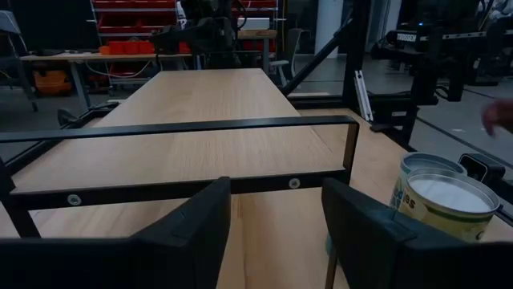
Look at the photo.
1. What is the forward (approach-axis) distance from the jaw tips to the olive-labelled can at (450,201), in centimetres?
Estimated 9.7 centimetres.
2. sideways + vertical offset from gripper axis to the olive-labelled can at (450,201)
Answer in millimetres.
It's 155 millimetres right and 64 millimetres down.
